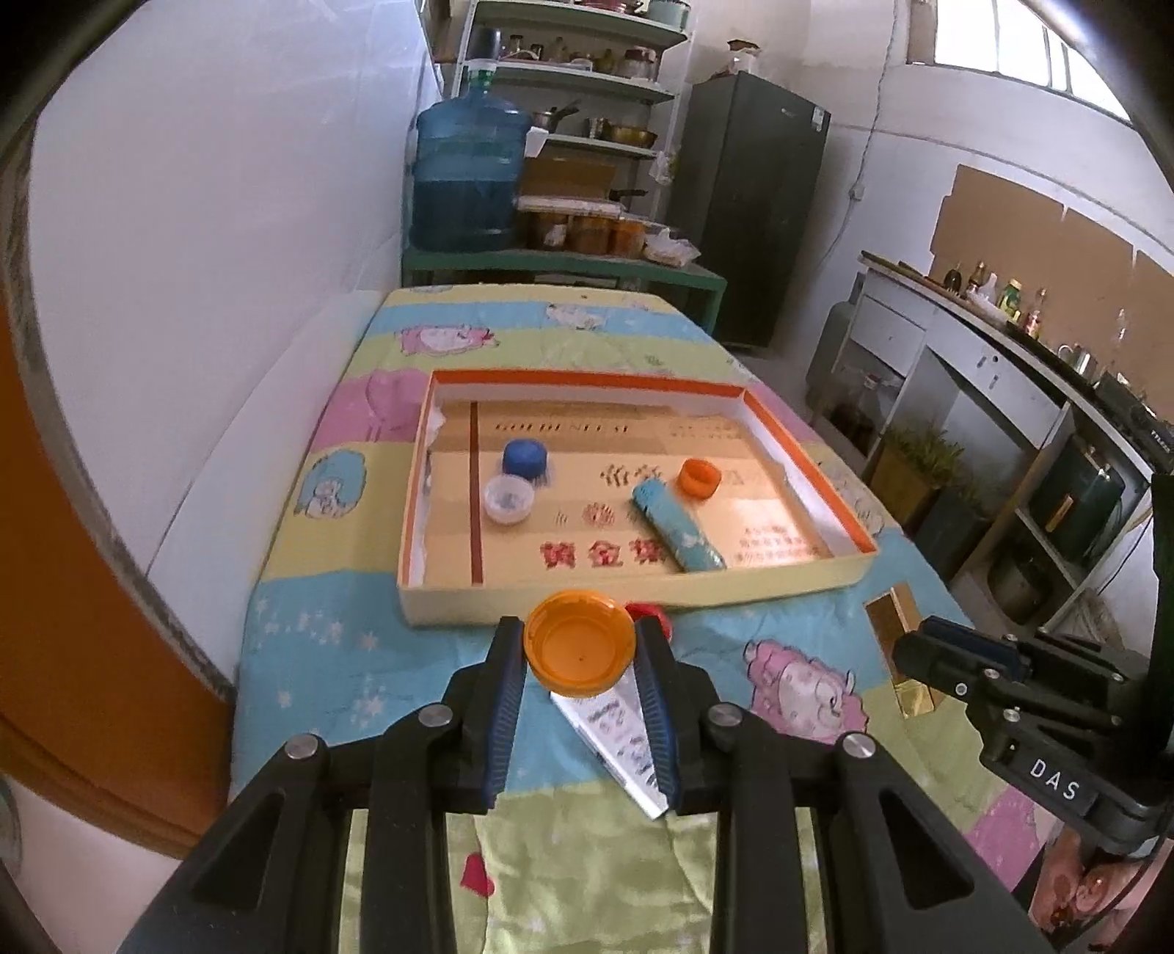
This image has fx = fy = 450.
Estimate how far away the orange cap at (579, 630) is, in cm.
12.6
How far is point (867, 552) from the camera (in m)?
0.269
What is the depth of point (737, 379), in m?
0.519
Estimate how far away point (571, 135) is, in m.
1.579
